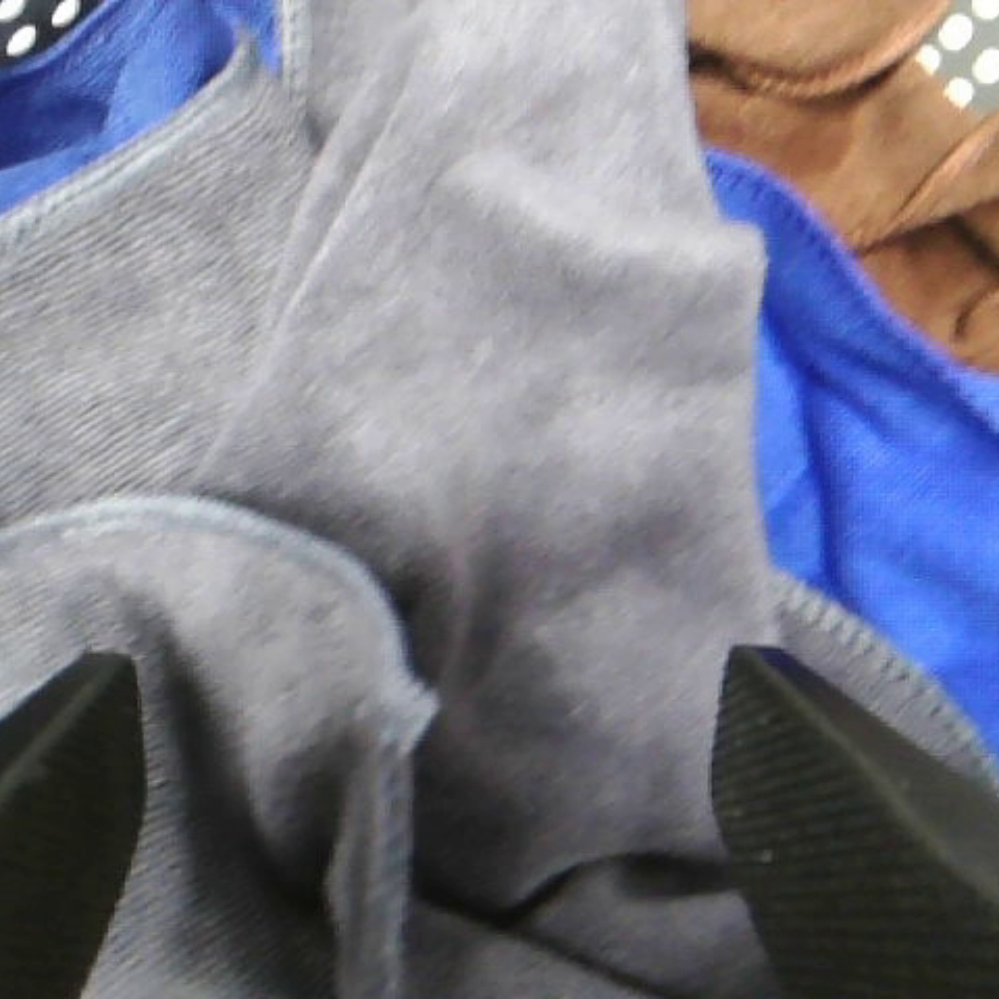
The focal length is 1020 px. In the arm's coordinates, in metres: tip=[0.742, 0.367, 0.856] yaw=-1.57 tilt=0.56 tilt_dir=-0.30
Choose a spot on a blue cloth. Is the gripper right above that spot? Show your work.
Blue cloth: pixel (927, 488)
Going straight down, the gripper lands at: (366, 698)
Error right in the image ≈ 0.113 m
Error up in the image ≈ 0.041 m
Image right, in the arm's axes = (cos(yaw), sin(yaw)) = (cos(-1.57), sin(-1.57)) = (0.001, -1.000)
Image up, in the arm's axes = (-sin(yaw), cos(yaw)) = (1.000, 0.001)
Move = error right * image right + error up * image up = 0.113 * (0.001, -1.000) + 0.041 * (1.000, 0.001) = (0.041, -0.113) m
Target = tip + move = (0.742, 0.367) + (0.041, -0.113) = (0.783, 0.254) m
Length of the move = sqrt(0.041^2 + (-0.113)^2) = 0.120 m
Lined up (within 0.02 m)? 0.120 >= 0.02, so no
